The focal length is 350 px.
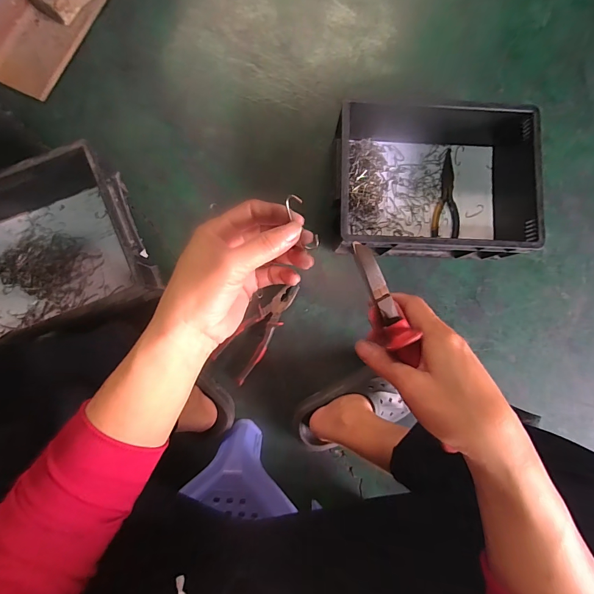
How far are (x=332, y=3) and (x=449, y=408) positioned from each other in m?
0.823

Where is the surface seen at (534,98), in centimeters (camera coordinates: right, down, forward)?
(47.7, -39.8, 70.4)

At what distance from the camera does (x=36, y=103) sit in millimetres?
656

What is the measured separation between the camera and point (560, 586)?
203mm

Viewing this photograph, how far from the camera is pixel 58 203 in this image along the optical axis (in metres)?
0.630

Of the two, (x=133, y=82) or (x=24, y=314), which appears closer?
(x=24, y=314)

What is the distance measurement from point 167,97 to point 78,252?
1.107ft

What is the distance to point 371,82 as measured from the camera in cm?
69.1

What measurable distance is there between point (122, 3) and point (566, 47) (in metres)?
0.902

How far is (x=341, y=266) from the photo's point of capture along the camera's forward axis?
0.661 metres

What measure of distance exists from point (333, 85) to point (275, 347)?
1.697 feet

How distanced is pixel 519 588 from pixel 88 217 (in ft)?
2.432

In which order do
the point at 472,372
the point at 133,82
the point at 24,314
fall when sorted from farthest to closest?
the point at 133,82 → the point at 24,314 → the point at 472,372

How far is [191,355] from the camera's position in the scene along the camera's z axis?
0.243 meters

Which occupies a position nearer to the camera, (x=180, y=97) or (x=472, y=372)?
(x=472, y=372)

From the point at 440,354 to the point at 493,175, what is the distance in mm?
619

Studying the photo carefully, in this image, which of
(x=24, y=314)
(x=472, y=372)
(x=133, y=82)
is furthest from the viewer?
(x=133, y=82)

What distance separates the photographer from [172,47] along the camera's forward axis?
685 millimetres

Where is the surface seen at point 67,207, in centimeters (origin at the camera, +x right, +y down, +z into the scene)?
(-41.3, -16.2, 63.4)

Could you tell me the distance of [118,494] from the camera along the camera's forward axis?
0.849ft

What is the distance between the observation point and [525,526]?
205 mm

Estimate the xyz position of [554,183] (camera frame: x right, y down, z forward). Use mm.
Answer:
(514, -227, 701)
